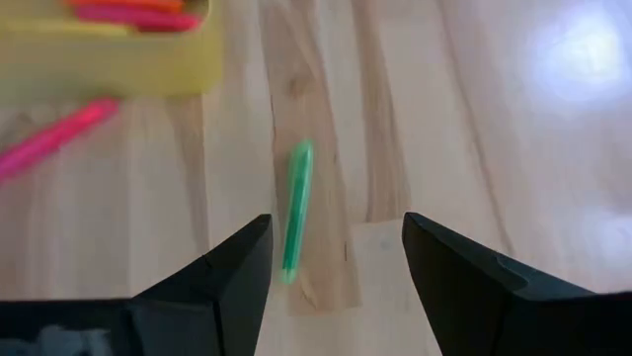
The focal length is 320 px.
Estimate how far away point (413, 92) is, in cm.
23.1
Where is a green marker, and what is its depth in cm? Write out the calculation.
Location: (295, 207)
Endpoints: (292, 282), (303, 140)
Size in the image = √((303 − 292)² + (282 − 140)²) = 142 px
True size ≈ 9.0 cm
Distance = focal length × true size / size in the image = 320 × 9.0 / 142 = 20.3 cm
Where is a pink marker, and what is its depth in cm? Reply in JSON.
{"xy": [49, 138], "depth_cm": 19.9}
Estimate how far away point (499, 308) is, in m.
0.063
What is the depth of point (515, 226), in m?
0.211
